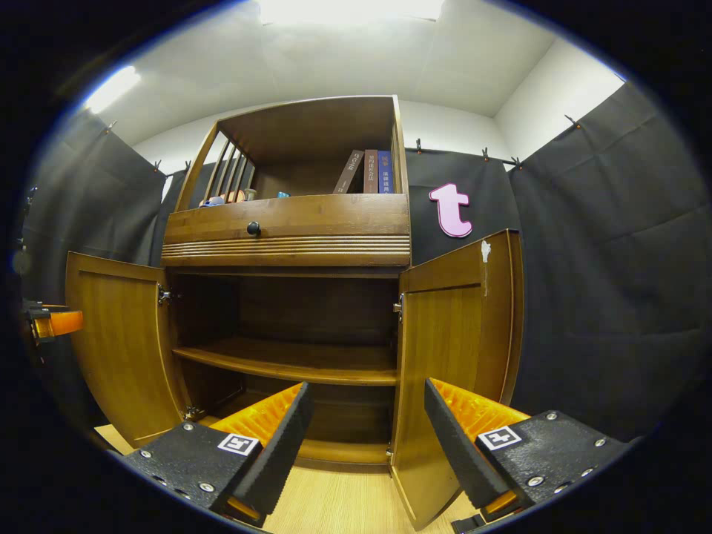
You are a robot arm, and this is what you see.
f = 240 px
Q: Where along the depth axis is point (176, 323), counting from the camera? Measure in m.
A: It's roughly 0.488 meters from the lens.
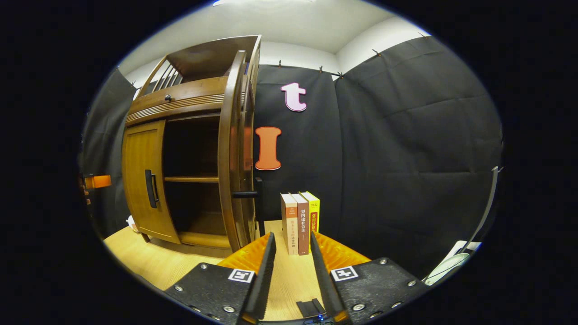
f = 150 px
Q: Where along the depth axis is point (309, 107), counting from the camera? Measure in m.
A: It's roughly 1.078 meters from the lens.
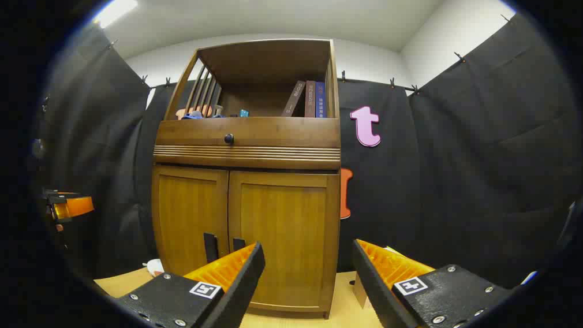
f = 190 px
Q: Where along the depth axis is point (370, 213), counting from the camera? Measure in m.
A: It's roughly 1.000 meters from the lens.
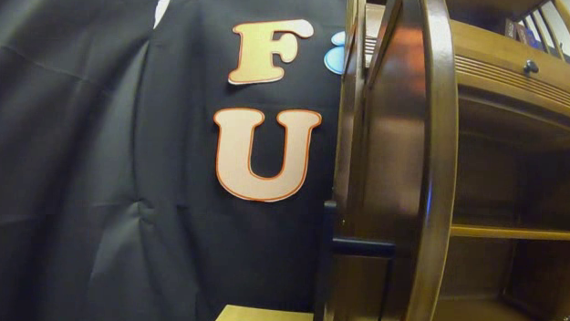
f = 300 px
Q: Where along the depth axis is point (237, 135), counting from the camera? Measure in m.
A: It's roughly 0.867 meters from the lens.
